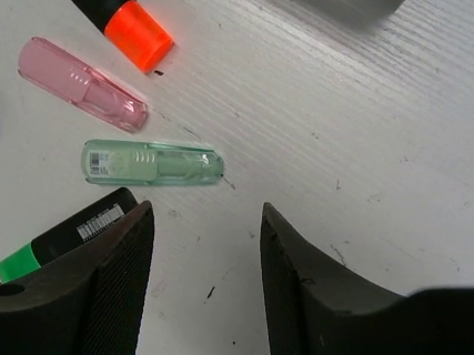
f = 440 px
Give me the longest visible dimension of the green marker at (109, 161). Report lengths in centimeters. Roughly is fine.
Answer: 9 centimeters
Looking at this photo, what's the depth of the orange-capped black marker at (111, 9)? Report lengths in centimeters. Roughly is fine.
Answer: 24 centimeters
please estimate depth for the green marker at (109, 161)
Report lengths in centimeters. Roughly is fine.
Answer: 26 centimeters
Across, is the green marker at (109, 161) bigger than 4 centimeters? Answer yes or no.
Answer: no
